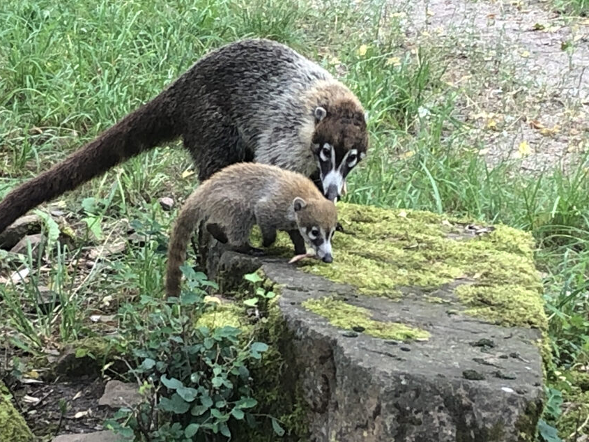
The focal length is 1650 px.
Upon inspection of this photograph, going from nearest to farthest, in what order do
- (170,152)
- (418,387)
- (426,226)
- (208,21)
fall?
(418,387)
(426,226)
(170,152)
(208,21)

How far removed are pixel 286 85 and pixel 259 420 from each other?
145 inches

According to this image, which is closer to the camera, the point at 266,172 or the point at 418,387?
the point at 418,387

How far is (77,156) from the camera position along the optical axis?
27.3ft

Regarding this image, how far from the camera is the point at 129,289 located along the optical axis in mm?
8084

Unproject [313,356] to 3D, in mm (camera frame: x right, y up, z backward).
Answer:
(57, -408, -4965)

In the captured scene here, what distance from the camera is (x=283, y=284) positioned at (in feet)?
18.4

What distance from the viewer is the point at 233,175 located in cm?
644

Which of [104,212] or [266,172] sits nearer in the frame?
[266,172]

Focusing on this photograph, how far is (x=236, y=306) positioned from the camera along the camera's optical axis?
5.90 m

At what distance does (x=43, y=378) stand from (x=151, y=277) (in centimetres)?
124

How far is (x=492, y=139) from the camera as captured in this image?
12.5 metres

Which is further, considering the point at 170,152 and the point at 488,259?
the point at 170,152

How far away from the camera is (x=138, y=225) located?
22.9ft

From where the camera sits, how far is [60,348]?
22.9 feet

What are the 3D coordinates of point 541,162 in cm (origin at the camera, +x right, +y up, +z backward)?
(178, 42, -1184)

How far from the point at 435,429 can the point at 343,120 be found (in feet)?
12.1

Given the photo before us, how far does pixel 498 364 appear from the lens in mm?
4621

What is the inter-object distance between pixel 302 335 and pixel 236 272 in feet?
3.91

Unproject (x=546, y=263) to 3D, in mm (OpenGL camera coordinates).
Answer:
(1358, -227, -8874)

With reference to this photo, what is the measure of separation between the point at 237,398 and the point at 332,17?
1084 cm

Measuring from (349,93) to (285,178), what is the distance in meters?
2.16

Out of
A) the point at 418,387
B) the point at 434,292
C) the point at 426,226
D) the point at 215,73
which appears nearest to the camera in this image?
the point at 418,387
